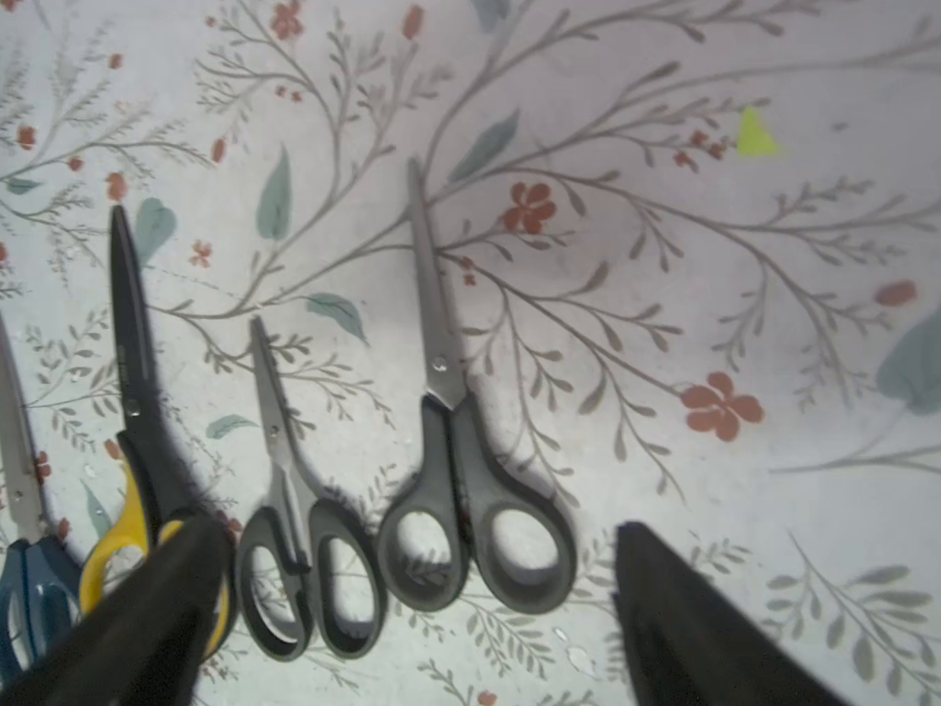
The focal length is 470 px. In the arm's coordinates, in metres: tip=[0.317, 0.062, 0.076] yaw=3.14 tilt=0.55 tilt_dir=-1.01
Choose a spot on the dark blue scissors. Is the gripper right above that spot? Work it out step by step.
Dark blue scissors: at (35, 591)
Going straight down, the gripper lands at: (471, 453)
Error right in the picture ≈ -0.196 m
Error up in the picture ≈ -0.079 m
Picture right, in the arm's axes = (cos(yaw), sin(yaw)) = (cos(3.14), sin(3.14)) = (-1.000, 0.002)
Picture up, in the arm's axes = (-sin(yaw), cos(yaw)) = (-0.002, -1.000)
Move = error right · picture right + error up · picture up = -0.196 · (-1.000, 0.002) + (-0.079) · (-0.002, -1.000) = (0.196, 0.079) m
Goal = tip + move = (0.317, 0.062) + (0.196, 0.079) = (0.513, 0.141) m
Length of the move = √(0.196² + 0.079²) = 0.211 m
Lined up (within 0.02 m)? 0.211 ≥ 0.02, so no
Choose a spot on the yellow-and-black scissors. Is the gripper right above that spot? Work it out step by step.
Yellow-and-black scissors: at (161, 504)
Going straight down, the gripper lands at: (471, 453)
Error right in the picture ≈ -0.125 m
Error up in the picture ≈ -0.033 m
Picture right, in the arm's axes = (cos(yaw), sin(yaw)) = (cos(3.14), sin(3.14)) = (-1.000, 0.002)
Picture up, in the arm's axes = (-sin(yaw), cos(yaw)) = (-0.002, -1.000)
Move = error right · picture right + error up · picture up = -0.125 · (-1.000, 0.002) + (-0.033) · (-0.002, -1.000) = (0.125, 0.033) m
Goal = tip + move = (0.317, 0.062) + (0.125, 0.033) = (0.442, 0.095) m
Length of the move = √(0.125² + 0.033²) = 0.129 m
Lined up (within 0.02 m)? 0.129 ≥ 0.02, so no
